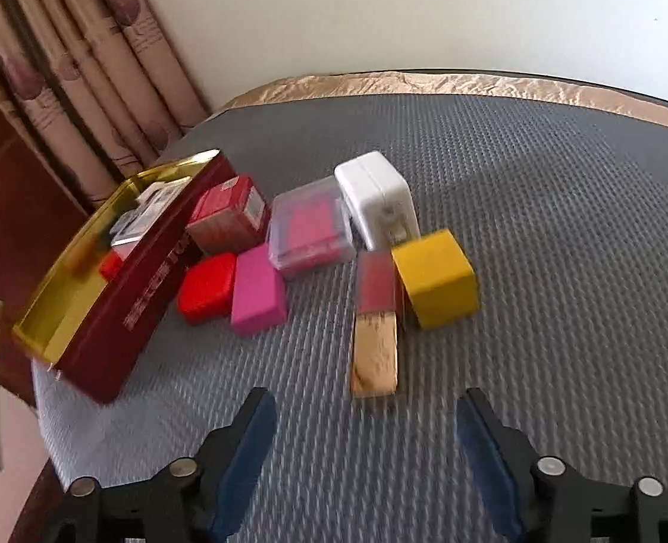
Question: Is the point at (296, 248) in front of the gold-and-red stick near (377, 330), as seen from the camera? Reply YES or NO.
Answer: NO

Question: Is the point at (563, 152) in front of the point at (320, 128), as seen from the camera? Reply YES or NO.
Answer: YES

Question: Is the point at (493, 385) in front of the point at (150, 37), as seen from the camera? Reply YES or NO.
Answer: YES

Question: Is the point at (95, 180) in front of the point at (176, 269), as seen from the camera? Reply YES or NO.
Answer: NO

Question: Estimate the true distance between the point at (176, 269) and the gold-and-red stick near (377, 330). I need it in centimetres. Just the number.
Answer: 17.0

